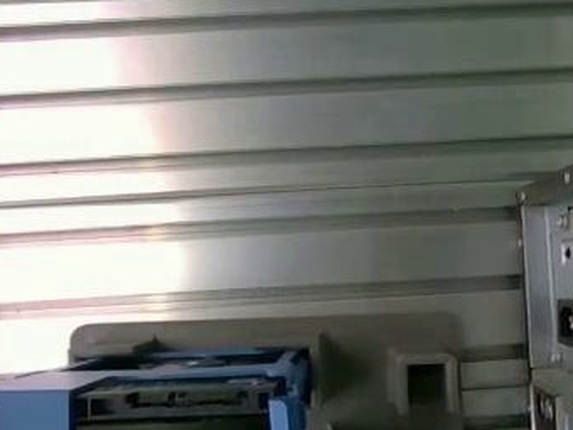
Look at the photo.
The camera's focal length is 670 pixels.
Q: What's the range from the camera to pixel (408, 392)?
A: 34.6 centimeters
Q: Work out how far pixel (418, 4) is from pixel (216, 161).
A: 14.9 centimeters
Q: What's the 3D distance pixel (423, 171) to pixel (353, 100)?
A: 5.8 centimeters
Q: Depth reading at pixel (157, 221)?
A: 39.0 centimeters
